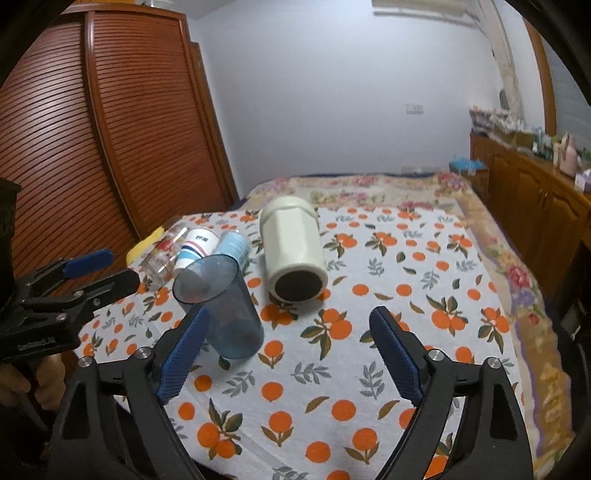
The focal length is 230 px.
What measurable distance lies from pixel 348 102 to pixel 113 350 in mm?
2245

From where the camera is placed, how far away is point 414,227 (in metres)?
0.362

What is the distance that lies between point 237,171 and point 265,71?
1192 millimetres

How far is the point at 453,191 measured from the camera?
3.199 ft

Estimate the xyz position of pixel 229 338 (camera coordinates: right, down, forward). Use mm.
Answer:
(-57, 90, 200)

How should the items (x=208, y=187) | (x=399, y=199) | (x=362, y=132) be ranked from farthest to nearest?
(x=362, y=132) > (x=208, y=187) > (x=399, y=199)

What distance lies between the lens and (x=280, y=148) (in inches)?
86.46

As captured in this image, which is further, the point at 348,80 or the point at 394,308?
the point at 348,80

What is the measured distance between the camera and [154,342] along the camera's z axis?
0.824ft

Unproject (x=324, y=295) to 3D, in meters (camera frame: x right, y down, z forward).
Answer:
(0.045, 0.064, 0.280)

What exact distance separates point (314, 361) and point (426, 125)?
225.1 cm

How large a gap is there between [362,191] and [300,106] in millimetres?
1270

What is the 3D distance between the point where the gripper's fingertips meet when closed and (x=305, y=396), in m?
0.114

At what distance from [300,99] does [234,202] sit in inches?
48.05

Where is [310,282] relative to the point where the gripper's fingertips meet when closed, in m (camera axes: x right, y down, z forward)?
(0.022, 0.006, 0.123)

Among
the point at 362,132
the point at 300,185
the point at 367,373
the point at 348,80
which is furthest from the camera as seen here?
the point at 362,132

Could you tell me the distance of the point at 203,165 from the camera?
1.235 meters

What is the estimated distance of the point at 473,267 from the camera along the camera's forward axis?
25.0 cm

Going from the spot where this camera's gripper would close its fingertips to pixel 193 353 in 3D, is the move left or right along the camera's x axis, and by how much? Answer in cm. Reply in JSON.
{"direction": "left", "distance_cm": 4.4}

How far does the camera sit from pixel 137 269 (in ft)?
1.369

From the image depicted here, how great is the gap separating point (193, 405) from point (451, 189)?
137.1cm

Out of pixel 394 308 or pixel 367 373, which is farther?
pixel 394 308

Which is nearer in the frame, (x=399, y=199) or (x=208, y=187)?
(x=399, y=199)

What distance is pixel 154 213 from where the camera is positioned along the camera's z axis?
0.913 meters

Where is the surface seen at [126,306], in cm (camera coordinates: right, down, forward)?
(-29.3, 11.0, 32.1)

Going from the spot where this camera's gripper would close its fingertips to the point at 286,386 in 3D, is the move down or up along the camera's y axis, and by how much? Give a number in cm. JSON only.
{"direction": "down", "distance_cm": 9.9}

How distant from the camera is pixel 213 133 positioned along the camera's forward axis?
127.3cm
